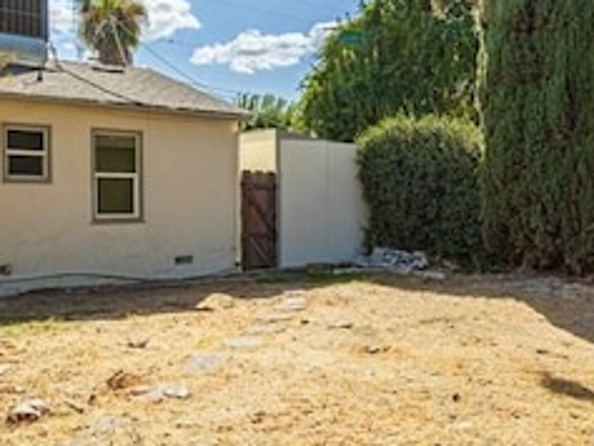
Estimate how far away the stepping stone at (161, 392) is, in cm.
418.4
